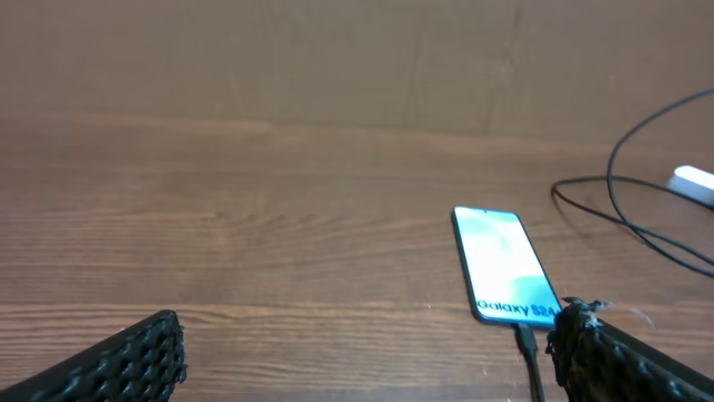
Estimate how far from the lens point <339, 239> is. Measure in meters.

0.362 meters

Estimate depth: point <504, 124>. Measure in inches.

24.9 inches

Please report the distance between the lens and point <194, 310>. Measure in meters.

0.275 meters

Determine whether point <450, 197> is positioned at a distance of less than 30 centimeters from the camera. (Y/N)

N

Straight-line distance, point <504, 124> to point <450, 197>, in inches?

10.4 inches

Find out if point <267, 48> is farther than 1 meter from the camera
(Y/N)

N

